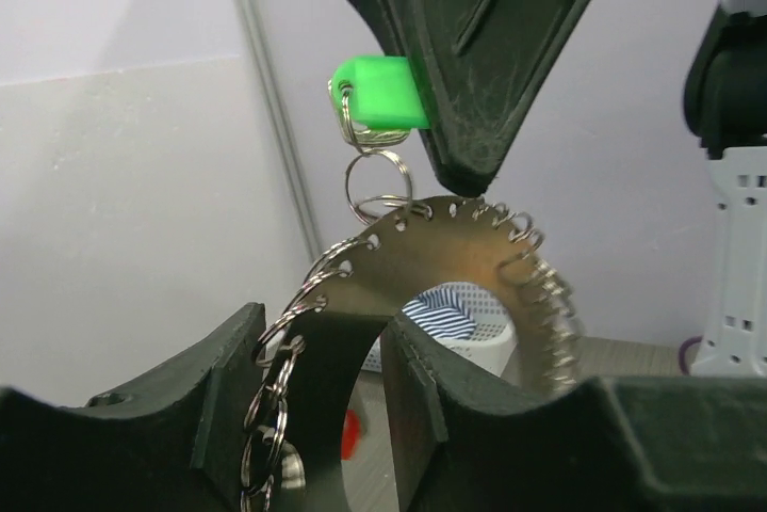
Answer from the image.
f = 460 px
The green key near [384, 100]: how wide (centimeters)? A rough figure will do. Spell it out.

two centimetres

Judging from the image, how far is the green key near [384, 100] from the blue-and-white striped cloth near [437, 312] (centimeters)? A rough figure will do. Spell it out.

seventy-four centimetres

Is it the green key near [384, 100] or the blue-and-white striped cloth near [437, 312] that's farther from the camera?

the blue-and-white striped cloth

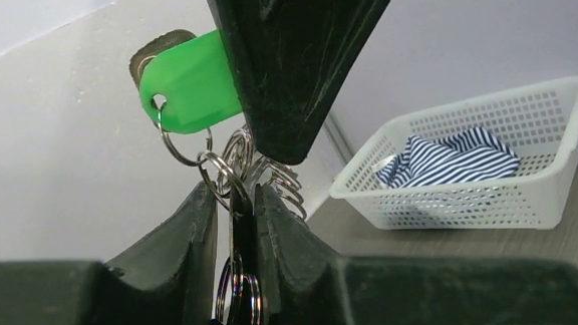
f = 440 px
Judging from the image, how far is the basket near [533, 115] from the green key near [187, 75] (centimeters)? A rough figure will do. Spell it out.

seventy-five centimetres

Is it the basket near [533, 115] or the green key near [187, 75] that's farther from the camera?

the basket

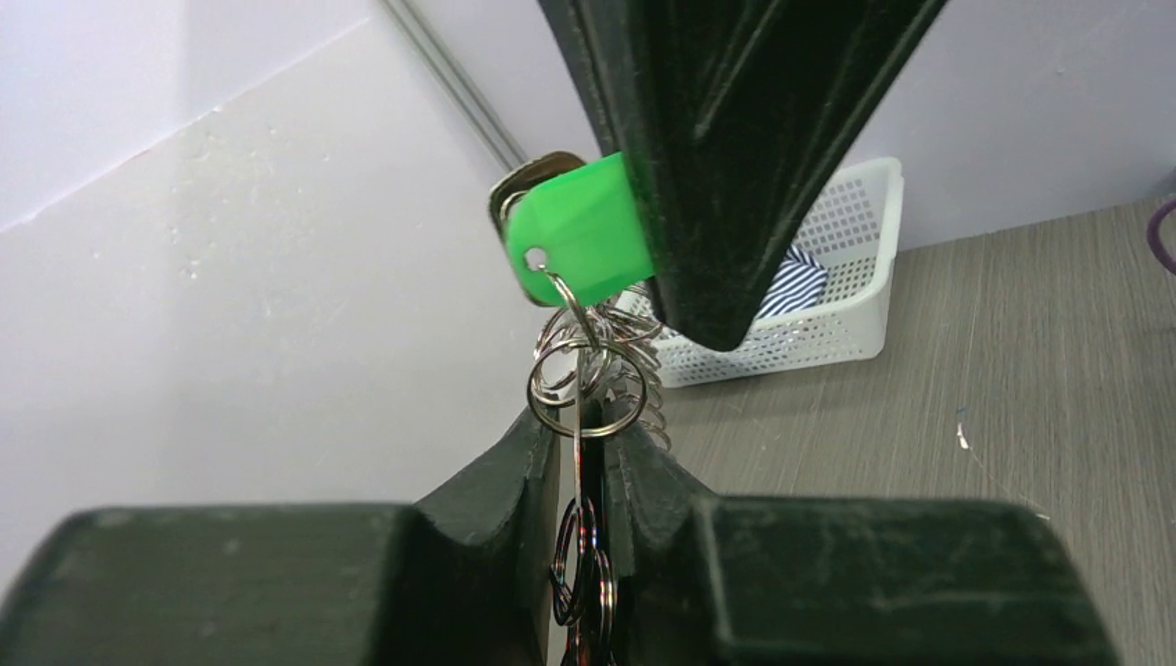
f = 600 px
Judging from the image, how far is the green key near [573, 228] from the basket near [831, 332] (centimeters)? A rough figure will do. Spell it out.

fifty-five centimetres

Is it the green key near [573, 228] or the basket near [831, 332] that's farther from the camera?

the basket

